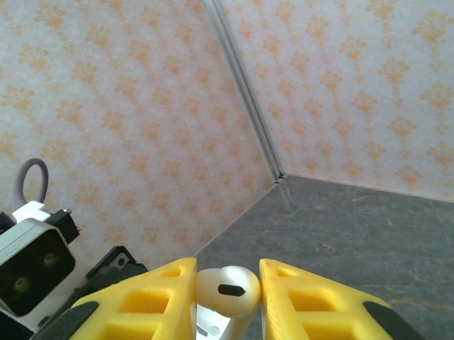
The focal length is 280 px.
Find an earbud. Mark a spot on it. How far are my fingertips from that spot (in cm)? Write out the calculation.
Where the fingertips would meet: at (230, 271), depth: about 9.3 cm
Earbud: at (228, 290), depth: about 8.5 cm
Forward = object depth - fingertip depth = 8.5 - 9.3 = -0.8 cm
Right of the fingertips: about -0.1 cm
Down from the fingertips: about 0.3 cm
Straight-line distance = sqrt(forward^2 + right^2 + down^2) = sqrt((-0.8)^2 + (-0.1)^2 + 0.3^2) = 0.9 cm
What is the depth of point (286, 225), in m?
0.714
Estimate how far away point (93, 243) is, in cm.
67.8
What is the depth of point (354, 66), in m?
0.603
